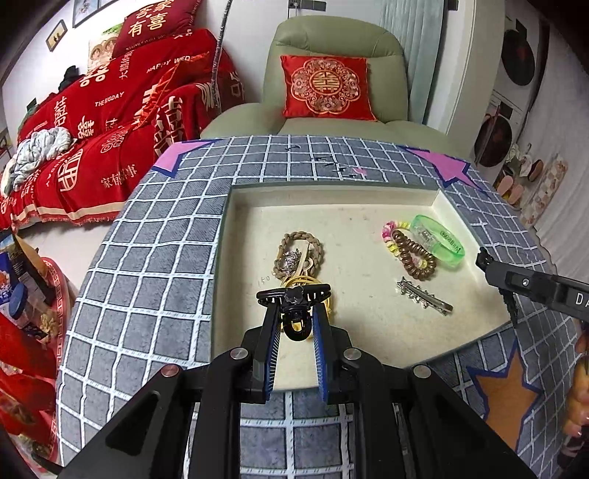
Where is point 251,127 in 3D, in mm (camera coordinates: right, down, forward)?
(-145, -395, 632)

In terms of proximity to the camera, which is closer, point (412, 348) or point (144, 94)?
point (412, 348)

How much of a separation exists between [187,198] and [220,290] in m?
0.183

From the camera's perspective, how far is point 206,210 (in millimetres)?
269

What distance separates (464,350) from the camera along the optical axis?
0.534 ft

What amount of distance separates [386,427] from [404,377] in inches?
1.07

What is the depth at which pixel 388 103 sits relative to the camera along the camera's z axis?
2.981 ft

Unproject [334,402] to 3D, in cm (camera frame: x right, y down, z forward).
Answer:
(1.3, 5.2, 6.6)

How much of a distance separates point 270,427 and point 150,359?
11.4 cm

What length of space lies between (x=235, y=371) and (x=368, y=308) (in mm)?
147

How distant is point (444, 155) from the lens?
0.453 meters

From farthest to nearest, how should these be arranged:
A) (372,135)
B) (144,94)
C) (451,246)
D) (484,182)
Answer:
(144,94), (372,135), (484,182), (451,246)

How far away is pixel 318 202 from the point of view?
275 mm

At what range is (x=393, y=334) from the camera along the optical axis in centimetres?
17.5

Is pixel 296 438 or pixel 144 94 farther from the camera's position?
pixel 144 94

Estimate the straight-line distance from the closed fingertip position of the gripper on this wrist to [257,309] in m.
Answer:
0.067

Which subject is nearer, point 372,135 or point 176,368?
point 176,368

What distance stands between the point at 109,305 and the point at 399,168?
0.483 m

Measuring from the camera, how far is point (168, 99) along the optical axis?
0.599 metres

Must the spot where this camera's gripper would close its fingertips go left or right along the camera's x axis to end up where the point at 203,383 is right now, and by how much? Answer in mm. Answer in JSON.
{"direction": "left", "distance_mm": 34}

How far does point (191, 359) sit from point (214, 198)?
0.207 metres

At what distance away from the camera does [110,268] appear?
0.202 m

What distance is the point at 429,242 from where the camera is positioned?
20.8cm

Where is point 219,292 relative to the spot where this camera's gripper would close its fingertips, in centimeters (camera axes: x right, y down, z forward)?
(-6.0, -0.3, 3.9)

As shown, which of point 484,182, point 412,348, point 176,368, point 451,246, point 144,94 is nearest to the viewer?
point 176,368

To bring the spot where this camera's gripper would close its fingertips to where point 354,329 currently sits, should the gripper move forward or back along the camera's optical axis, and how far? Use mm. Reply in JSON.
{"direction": "forward", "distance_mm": 47}

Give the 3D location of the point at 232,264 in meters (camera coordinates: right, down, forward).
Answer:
(-0.061, 0.012, 0.209)
